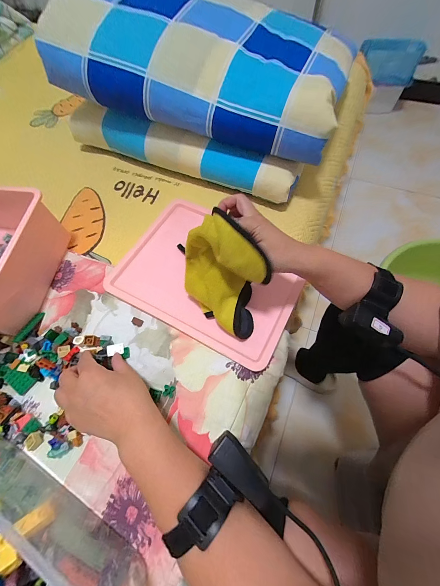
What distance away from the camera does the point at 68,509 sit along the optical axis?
0.294 m

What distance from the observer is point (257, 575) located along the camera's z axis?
8.66 inches

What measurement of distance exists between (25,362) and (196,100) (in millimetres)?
503

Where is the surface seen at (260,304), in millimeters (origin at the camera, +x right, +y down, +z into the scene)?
(76, 21, 469)

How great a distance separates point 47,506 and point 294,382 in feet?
2.086

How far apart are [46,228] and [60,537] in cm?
43.7

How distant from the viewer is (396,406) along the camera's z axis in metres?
0.390

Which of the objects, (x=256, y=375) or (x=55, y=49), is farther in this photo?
(x=55, y=49)

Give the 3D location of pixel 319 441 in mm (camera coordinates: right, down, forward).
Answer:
(287, 430, 726)

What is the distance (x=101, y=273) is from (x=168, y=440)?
0.311 metres

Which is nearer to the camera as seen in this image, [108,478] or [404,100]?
[108,478]

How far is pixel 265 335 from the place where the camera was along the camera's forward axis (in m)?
0.386

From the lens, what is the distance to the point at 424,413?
36.2 centimetres

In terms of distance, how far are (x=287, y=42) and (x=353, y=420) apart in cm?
90.9

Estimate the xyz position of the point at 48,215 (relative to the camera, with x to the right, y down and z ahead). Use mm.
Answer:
(-300, -136, 440)

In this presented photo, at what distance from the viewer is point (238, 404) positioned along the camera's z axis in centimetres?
35.7

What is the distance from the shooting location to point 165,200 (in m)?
0.533

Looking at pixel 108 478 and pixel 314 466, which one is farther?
pixel 314 466

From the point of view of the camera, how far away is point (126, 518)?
0.303 m

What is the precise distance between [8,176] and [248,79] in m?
0.587

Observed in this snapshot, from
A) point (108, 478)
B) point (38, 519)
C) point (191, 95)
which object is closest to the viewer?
point (38, 519)

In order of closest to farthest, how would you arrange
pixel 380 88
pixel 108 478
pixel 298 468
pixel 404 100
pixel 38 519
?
1. pixel 38 519
2. pixel 108 478
3. pixel 298 468
4. pixel 380 88
5. pixel 404 100

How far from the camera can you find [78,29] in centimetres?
44.8
